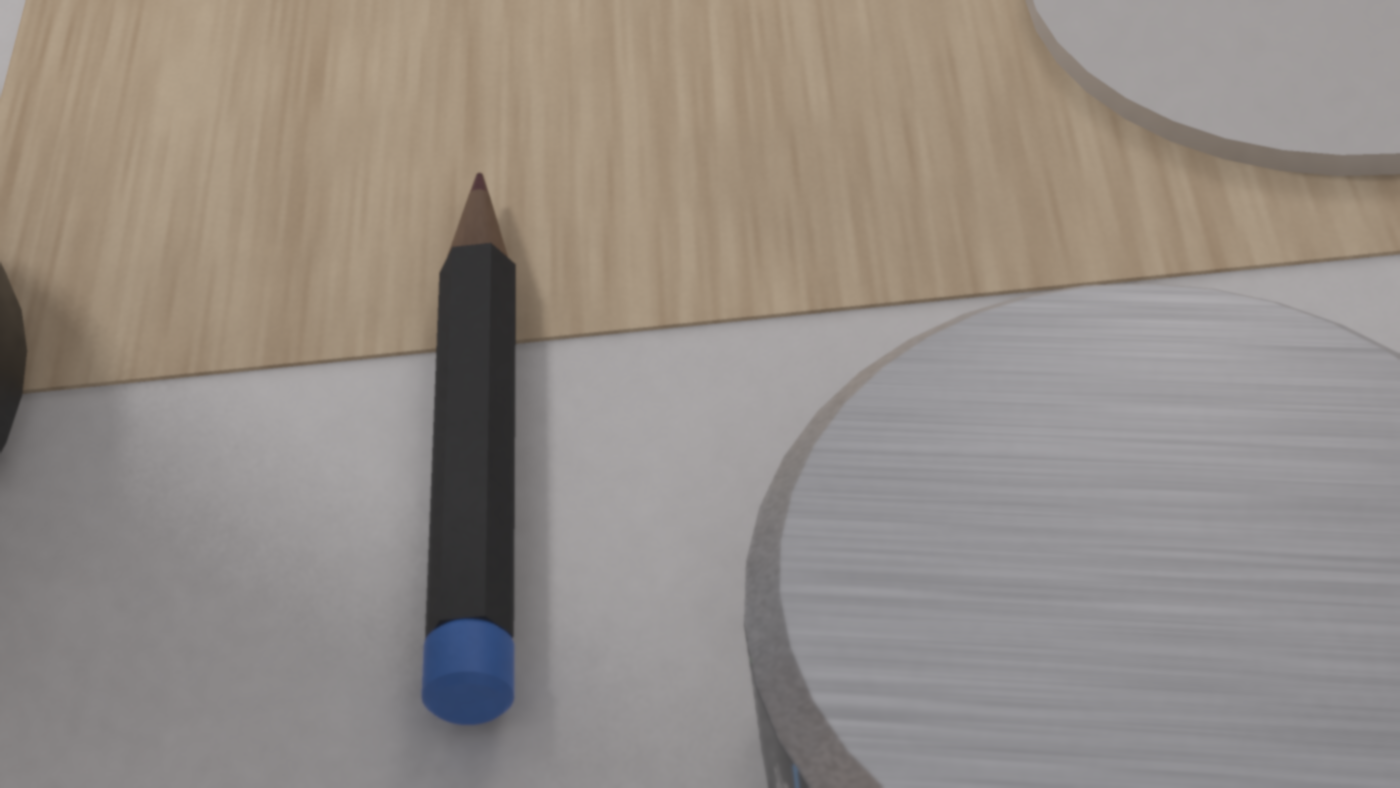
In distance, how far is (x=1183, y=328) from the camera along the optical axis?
0.23m

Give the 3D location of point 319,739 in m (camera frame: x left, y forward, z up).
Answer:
(0.045, 0.252, -0.041)

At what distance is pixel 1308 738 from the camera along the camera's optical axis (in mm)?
200

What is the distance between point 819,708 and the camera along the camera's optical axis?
0.21 meters

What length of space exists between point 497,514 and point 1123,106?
0.372ft

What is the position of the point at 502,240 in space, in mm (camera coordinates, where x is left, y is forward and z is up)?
(28, 294, 21)

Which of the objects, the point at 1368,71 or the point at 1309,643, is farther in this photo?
the point at 1368,71

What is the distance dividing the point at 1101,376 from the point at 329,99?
147 millimetres

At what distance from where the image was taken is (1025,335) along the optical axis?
0.24m

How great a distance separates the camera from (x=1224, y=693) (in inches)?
8.02

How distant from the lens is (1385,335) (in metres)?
0.28

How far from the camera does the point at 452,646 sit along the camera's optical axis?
0.802 feet

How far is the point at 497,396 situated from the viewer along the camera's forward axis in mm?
272

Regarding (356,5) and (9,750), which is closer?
(9,750)

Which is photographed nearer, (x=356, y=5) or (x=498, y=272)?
(x=498, y=272)

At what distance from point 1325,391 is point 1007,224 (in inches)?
3.03

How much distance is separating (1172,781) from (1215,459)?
0.130 feet
